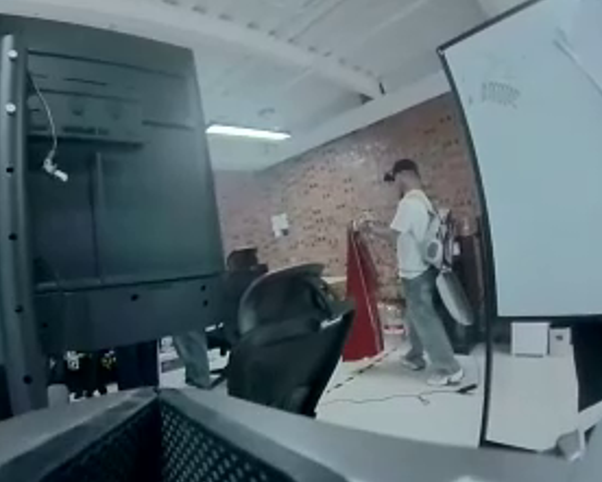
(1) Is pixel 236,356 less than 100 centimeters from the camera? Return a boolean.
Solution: True
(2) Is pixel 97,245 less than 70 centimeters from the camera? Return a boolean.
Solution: True
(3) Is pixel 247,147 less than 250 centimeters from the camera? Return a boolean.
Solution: False
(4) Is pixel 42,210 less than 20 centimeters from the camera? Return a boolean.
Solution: False
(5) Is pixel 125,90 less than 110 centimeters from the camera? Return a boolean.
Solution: True
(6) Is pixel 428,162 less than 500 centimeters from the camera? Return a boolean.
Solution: True
